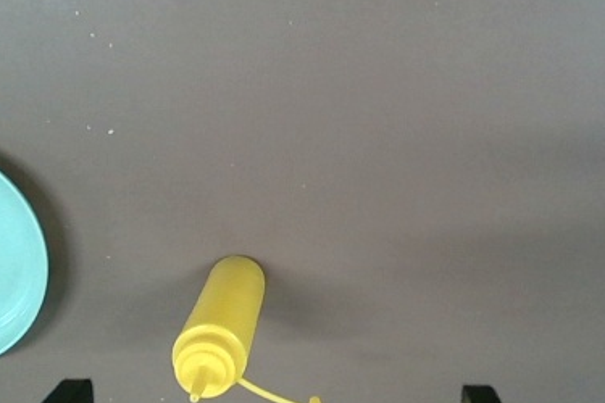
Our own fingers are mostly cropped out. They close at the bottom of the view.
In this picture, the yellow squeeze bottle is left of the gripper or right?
left

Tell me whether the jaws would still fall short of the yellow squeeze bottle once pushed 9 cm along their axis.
yes

